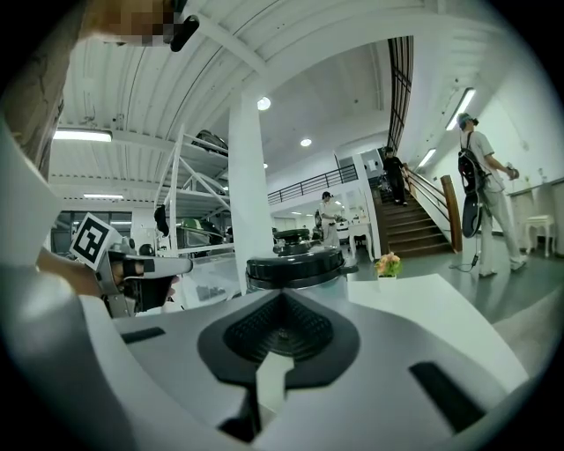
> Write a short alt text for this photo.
A fisheye view from a gripper shows a black-lidded container on a white table in a large white room with people and a staircase in the background.
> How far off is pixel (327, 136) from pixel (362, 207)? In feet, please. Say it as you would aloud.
Seventeen feet
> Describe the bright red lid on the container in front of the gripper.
The lid in front of the gripper is black rather than red, and it looks round and shiny.
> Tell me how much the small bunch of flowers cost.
I can't tell what the flowers cost, because no price is visible in the photo.
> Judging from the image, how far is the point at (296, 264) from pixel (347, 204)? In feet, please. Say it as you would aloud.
Twenty-one feet
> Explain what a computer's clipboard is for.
A clipboard temporarily holds text, images or files that you've copied or cut so that you can paste them elsewhere.
